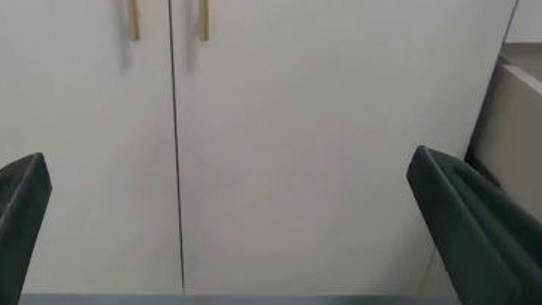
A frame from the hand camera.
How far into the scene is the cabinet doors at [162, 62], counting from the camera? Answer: 24.1 inches.
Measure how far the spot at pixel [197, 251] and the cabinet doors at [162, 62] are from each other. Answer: 13.1 inches.
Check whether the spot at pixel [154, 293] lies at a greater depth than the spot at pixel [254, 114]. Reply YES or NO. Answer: YES.
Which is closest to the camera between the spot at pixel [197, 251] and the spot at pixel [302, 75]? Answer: The spot at pixel [302, 75].
